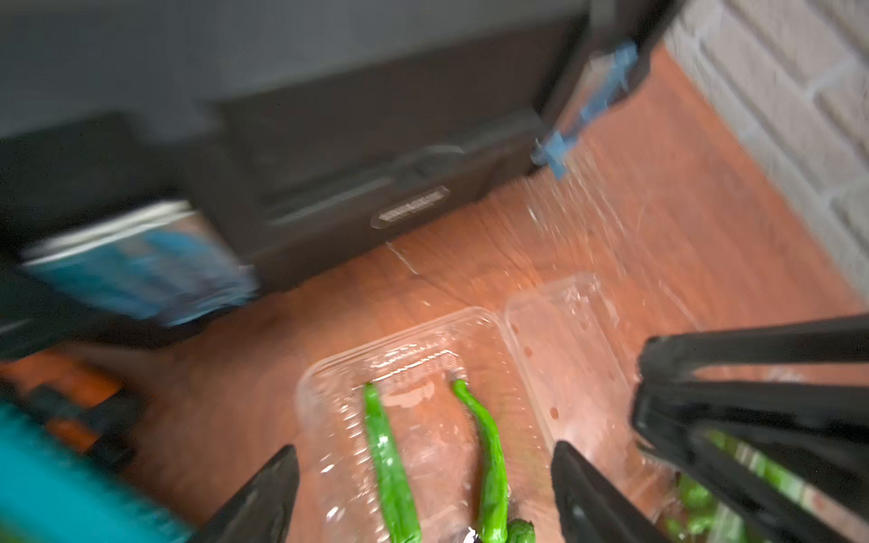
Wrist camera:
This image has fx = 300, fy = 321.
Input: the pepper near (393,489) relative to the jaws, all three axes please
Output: Roughly 23 mm to the left, 122 mm down and 60 mm forward.
